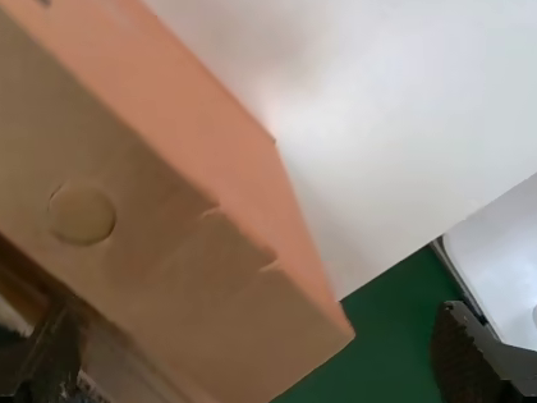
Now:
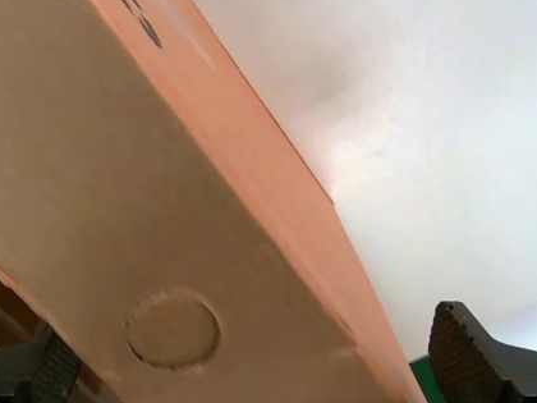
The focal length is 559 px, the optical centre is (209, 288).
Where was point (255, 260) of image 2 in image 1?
[132, 144]
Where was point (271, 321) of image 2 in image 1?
[157, 192]
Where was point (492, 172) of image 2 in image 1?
[417, 88]
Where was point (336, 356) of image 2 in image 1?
[212, 213]
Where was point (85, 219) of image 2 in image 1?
[3, 131]
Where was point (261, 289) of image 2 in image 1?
[143, 167]
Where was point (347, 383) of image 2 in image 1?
[225, 234]
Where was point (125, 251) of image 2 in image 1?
[37, 152]
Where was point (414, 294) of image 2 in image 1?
[368, 215]
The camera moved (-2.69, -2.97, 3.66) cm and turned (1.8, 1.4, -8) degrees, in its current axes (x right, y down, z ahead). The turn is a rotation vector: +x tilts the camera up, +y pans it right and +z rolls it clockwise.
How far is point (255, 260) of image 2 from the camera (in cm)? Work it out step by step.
Same point in image 1: (132, 144)
Lens distortion: small
Without the rotation = (132, 144) rotated by (-1.8, -1.4, 8) degrees = (138, 152)
Disparity in x = 138 - 255 = -117 px
Pixels from centre = 138 - 209 = -71 px
Depth = (focal length * move right - pixels from centre * move ahead) / disparity = (559 * (-2.69) - (-71) * 3.66) / (-117) = (-1503.71 - (-259.86)) / (-117) = -1243.85 / (-117) = 10.6 cm
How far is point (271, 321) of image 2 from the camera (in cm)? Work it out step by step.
Same point in image 1: (157, 192)
Lens distortion: small
Without the rotation = (157, 192) rotated by (-1.8, -1.4, 8) degrees = (156, 203)
Disparity in y = 203 - 321 = -118 px
Pixels from centre = 203 - 288 = -85 px
Depth = (focal length * move down - pixels from centre * move ahead) / disparity = (559 * (-2.97) - (-85) * 3.66) / (-118) = (-1660.23 - (-311.1)) / (-118) = -1349.13 / (-118) = 11.4 cm
